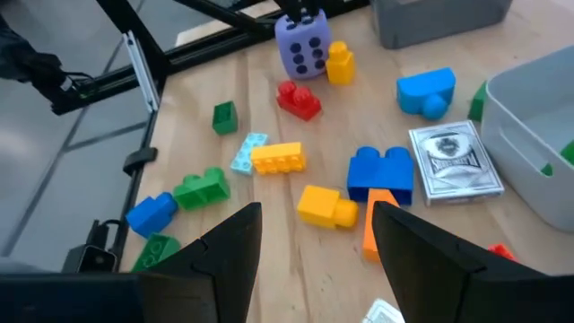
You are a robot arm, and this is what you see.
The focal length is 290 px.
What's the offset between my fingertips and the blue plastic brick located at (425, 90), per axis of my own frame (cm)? right 15.2; up 1.6; forward 25.5
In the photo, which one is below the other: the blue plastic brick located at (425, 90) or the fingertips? the fingertips
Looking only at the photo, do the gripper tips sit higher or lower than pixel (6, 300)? higher
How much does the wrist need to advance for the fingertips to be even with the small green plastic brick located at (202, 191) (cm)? 22.7
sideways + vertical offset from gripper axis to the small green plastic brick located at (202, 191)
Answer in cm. left 11.8; down 10.3
